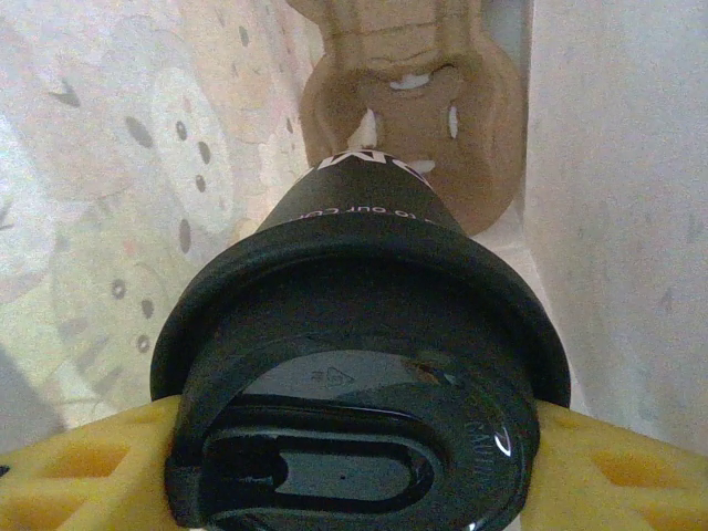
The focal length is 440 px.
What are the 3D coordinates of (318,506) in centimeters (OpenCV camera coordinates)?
(-0.6, 4.5, 8.0)

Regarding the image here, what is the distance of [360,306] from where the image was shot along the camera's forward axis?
0.070 meters

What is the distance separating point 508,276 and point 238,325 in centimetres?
4.9

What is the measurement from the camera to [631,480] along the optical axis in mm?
71

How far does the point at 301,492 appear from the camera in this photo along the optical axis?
0.265 ft

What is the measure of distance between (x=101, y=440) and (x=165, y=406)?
0.044ft

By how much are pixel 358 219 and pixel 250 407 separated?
1.48 inches

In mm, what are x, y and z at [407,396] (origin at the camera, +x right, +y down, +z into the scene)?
(9, 22, 71)

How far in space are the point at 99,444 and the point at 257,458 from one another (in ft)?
0.086

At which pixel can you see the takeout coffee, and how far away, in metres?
[365,365], 0.068 metres

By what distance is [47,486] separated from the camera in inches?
2.37

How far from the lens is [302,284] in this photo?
0.247 feet

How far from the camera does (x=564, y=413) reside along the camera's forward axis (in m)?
0.083

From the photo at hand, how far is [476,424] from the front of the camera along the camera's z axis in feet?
0.240

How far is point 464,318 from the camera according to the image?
0.246 ft

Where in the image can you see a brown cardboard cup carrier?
[409, 122]

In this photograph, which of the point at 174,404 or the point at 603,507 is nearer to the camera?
the point at 603,507

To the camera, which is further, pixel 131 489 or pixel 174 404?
pixel 174 404
